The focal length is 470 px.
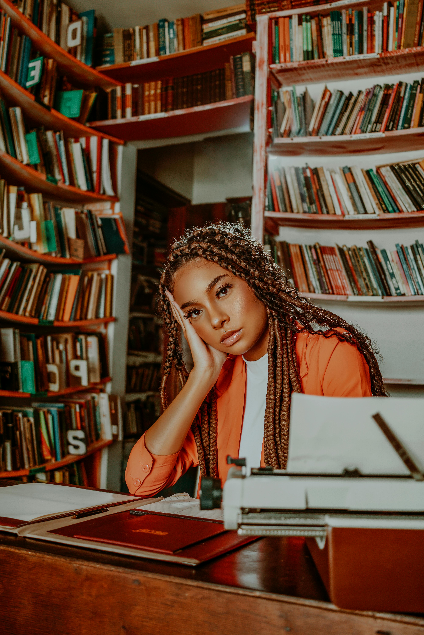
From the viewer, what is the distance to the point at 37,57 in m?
2.50

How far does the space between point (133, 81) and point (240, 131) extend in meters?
0.81

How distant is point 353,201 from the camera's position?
2.38 m

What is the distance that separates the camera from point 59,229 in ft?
8.28

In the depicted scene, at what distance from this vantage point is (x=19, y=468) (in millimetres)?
2131

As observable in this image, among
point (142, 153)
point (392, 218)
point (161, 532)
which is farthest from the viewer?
point (142, 153)

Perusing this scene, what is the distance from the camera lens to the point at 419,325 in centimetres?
251

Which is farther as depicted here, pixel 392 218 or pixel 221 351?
pixel 392 218

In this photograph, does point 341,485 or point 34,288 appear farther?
point 34,288

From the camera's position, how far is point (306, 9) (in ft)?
7.81

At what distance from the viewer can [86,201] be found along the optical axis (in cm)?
298

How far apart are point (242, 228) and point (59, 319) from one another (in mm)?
1268

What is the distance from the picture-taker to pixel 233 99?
255cm

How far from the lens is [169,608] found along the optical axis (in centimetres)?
58

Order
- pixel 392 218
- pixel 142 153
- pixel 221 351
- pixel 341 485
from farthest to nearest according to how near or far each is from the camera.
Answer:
pixel 142 153
pixel 392 218
pixel 221 351
pixel 341 485

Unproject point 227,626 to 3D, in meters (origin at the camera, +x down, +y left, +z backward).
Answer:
(0.37, -0.02, -0.55)

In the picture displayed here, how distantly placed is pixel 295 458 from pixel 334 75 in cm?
248

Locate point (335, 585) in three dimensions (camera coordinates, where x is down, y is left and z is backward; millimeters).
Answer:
(298, -137, -520)

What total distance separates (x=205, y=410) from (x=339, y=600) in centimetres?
84

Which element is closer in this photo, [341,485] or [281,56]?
[341,485]

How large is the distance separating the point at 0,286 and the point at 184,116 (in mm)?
1435

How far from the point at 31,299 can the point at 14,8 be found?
4.59 ft

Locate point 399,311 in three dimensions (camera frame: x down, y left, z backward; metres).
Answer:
(-0.03, -1.02, -2.54)
